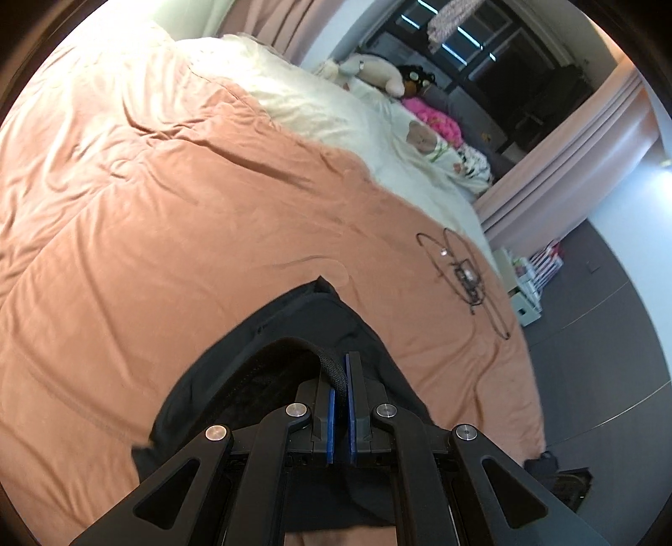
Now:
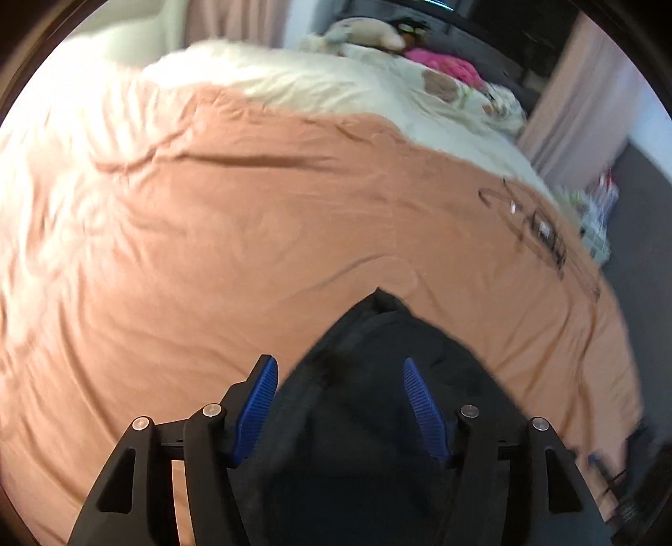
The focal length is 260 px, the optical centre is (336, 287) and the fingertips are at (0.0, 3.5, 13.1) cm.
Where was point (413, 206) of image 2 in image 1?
[360, 231]
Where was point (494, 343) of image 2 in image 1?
[397, 339]
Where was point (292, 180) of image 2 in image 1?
[279, 189]
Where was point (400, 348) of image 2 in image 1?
[324, 318]
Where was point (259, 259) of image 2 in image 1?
[246, 237]
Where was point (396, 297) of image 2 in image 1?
[330, 285]
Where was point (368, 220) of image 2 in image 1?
[325, 232]
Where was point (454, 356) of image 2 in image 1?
[363, 335]
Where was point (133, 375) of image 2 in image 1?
[137, 290]
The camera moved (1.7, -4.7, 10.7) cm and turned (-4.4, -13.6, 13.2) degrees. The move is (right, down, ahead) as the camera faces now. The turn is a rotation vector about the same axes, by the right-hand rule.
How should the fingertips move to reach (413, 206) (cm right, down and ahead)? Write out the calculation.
In image 1: (360, 231)
Lens distortion: too large to triangulate
Depth by eye ≈ 32.4 cm
Right of the camera ≈ 10.3 cm
Down from the camera ≈ -10.9 cm
From the fingertips = (right, down, depth) − fingertips = (10.3, -10.9, 32.4) − (0.0, 3.5, 13.1) = (10.3, -14.4, 19.3) cm
Would closing now pinch that exact spot? no
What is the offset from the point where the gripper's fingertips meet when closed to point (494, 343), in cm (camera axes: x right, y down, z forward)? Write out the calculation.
In image 1: (397, 339)
Lens distortion: too large to triangulate
Depth by eye ≈ 24.8 cm
Right of the camera ≈ 17.8 cm
Down from the camera ≈ 6.3 cm
From the fingertips = (right, down, depth) − fingertips = (17.8, 6.3, 24.8) − (0.0, 3.5, 13.1) = (17.8, 2.8, 11.7) cm
Would closing now pinch that exact spot? no
